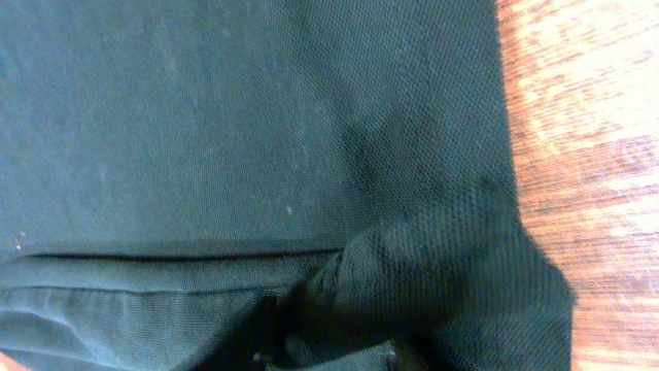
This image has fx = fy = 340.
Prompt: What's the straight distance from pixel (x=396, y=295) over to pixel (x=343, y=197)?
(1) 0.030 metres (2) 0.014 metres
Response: 1

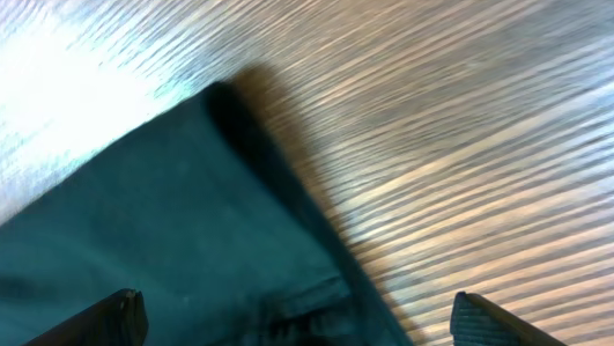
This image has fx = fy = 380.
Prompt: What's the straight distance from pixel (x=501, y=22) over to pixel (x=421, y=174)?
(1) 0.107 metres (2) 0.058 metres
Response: 2

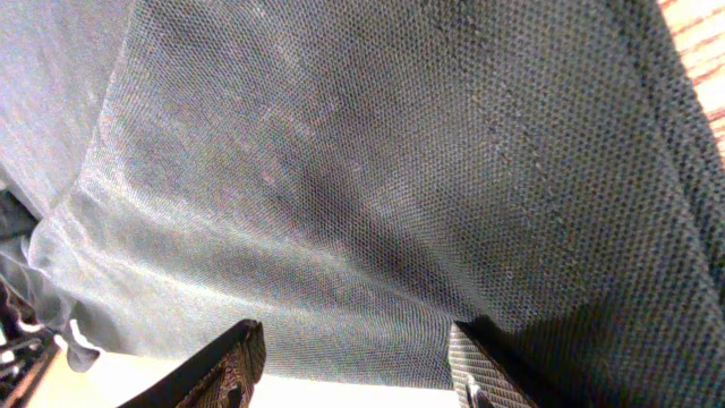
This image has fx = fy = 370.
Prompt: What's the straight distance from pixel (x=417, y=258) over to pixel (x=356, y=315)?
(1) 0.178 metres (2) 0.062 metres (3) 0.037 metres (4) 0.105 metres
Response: 3

